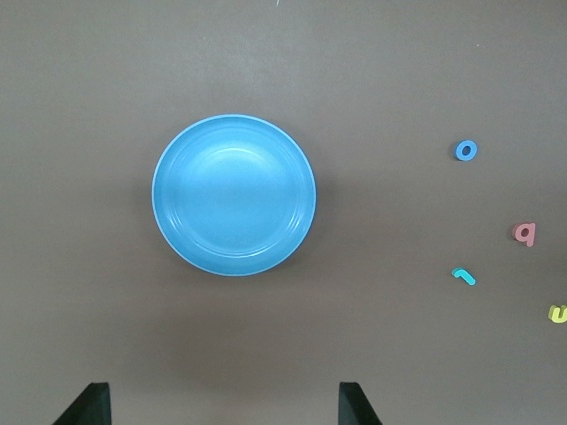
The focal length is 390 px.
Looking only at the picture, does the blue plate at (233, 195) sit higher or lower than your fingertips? In the picture, the blue plate at (233, 195) appears higher than the fingertips.
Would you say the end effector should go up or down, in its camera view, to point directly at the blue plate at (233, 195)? In the picture, up.
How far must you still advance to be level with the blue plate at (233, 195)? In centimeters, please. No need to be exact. The blue plate at (233, 195) is 33 cm ahead.
